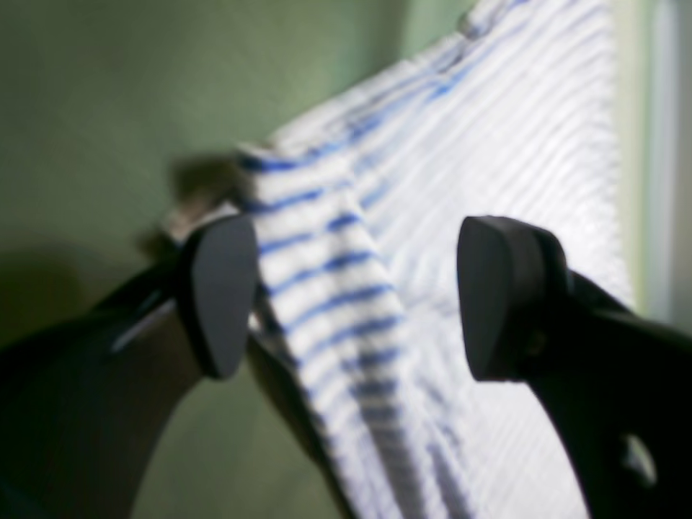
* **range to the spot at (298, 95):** 18 cm
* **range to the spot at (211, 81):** 15 cm
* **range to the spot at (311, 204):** 19 cm
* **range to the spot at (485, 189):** 28 cm
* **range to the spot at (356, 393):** 22 cm
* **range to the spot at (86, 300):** 14 cm
